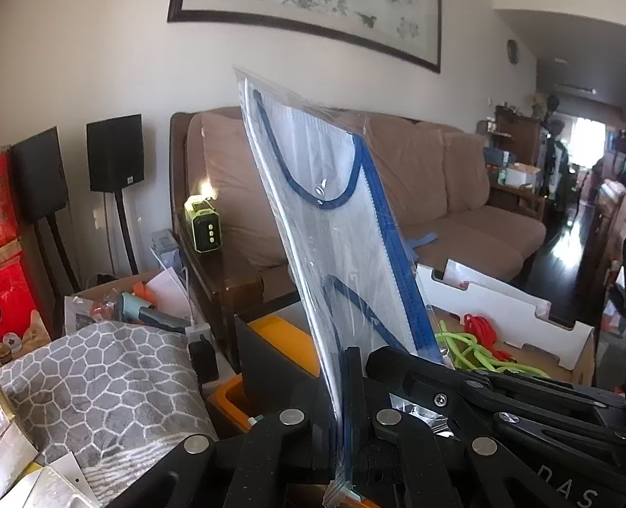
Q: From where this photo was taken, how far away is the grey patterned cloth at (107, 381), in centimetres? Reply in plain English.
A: In this image, the depth of the grey patterned cloth at (107, 381) is roughly 26.8 cm.
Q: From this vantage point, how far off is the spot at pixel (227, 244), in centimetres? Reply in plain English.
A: The distance from the camera to the spot at pixel (227, 244) is 67.2 cm.
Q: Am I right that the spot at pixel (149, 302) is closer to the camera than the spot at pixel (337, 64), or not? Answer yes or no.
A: Yes
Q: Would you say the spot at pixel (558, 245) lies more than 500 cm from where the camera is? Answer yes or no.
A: No
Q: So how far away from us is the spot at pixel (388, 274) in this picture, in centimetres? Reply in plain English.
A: Relative to the camera, the spot at pixel (388, 274) sits at a depth of 15.4 cm.
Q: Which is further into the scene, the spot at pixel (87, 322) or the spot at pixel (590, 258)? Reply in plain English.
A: Comparing the spot at pixel (87, 322) with the spot at pixel (590, 258), the object at greater depth is the spot at pixel (590, 258).
